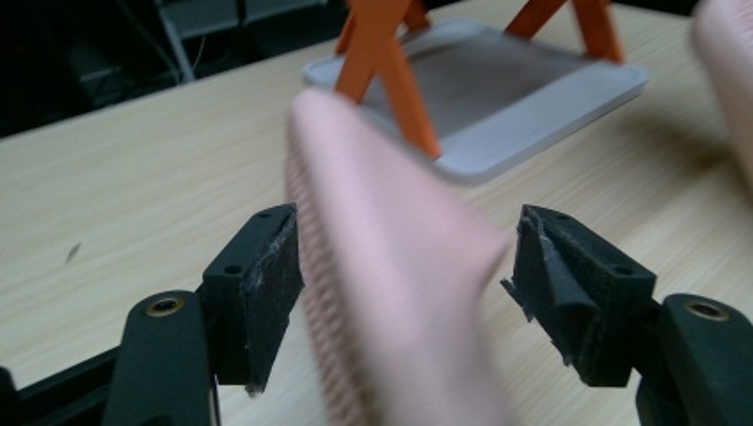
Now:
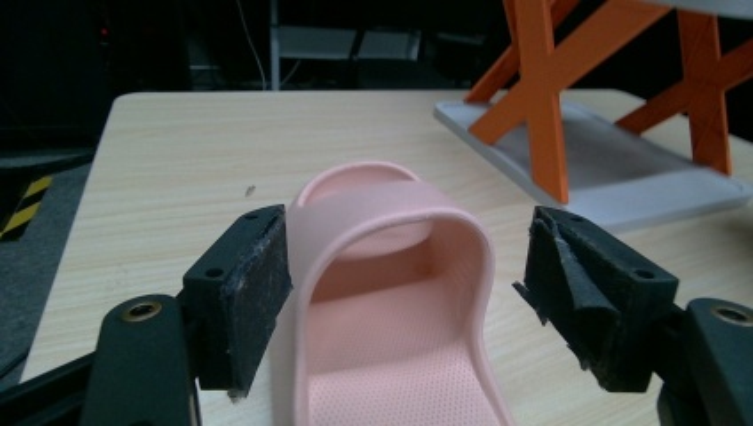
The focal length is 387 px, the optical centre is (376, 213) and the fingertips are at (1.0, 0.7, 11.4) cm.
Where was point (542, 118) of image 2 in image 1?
[389, 61]
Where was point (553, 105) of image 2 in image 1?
[393, 46]
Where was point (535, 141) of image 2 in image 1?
[391, 90]
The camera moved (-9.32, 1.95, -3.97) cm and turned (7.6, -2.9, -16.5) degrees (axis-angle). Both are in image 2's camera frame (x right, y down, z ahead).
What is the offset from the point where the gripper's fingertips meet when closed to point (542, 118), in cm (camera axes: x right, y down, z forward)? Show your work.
In image 1: (389, 61)
Lens distortion: small
With the camera's turn undone = (389, 61) rotated by (-7.6, 2.9, 16.5) degrees = (442, 129)
Shift in x = 442 − 542 = -100 px
Pixels from centre = 442 − 376 = 66 px
Depth = (focal length × move right − pixels from centre × move ahead) / shift = (387 × (-9.32) − 66 × (-3.97)) / (-100) = (-3606.84 − (-262.02)) / (-100) = -3344.82 / (-100) = 33.4 cm
Right of the camera ≈ 14.5 cm
Down from the camera ≈ -8.3 cm
Offset = (right, down, depth) − fingertips = (14.5, -8.3, 33.4) − (1.0, 0.7, 11.4) = (13.5, -9.0, 22.0) cm
Between the fingers? no
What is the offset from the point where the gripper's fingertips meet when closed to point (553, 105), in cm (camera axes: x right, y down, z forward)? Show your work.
In image 1: (393, 46)
Lens distortion: small
With the camera's turn undone = (393, 46) rotated by (-7.6, 2.9, 16.5) degrees = (449, 116)
Shift in x = 449 − 553 = -104 px
Pixels from centre = 449 − 376 = 73 px
Depth = (focal length × move right − pixels from centre × move ahead) / shift = (387 × (-9.32) − 73 × (-3.97)) / (-104) = (-3606.84 − (-289.81)) / (-104) = -3317.03 / (-104) = 31.9 cm
Right of the camera = (x − centre x) × depth / focal length = (553 − 376) × 31.9 / 387 = 14.6 cm
Down from the camera = (y − centre y) × depth / focal length = (105 − 213) × 31.9 / 387 = -8.9 cm
Offset = (right, down, depth) − fingertips = (14.6, -8.9, 31.9) − (1.0, 0.7, 11.4) = (13.6, -9.6, 20.5) cm
Between the fingers? no
